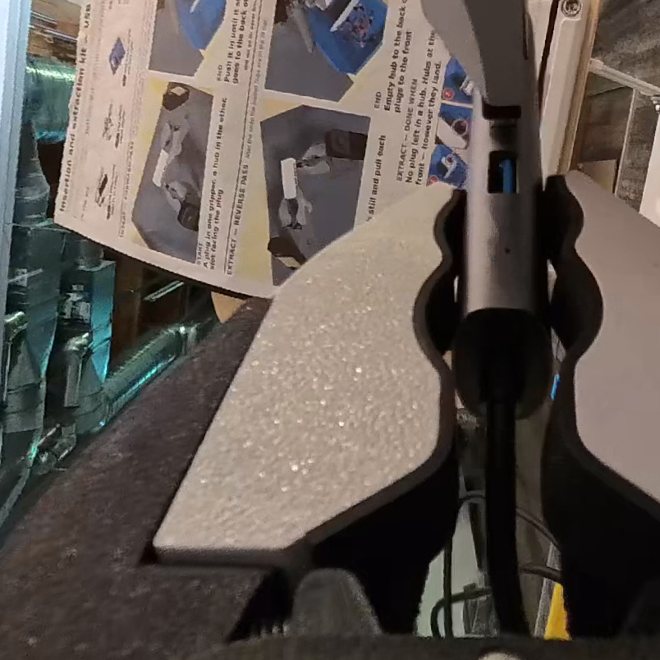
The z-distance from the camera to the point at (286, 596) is 7.0 cm.
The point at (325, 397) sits 8.4 cm from the camera.
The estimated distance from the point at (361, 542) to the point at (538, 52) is 36.8 cm.
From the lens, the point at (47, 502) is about 8.0 cm away.
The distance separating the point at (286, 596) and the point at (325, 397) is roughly 2.2 cm.
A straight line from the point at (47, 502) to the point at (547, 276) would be 7.1 cm long.
